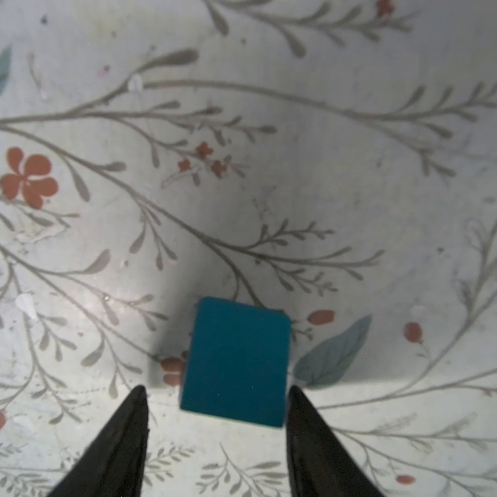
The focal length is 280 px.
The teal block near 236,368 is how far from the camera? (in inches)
Depth: 3.3 in.
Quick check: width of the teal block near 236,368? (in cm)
That'd be about 3.0 cm.
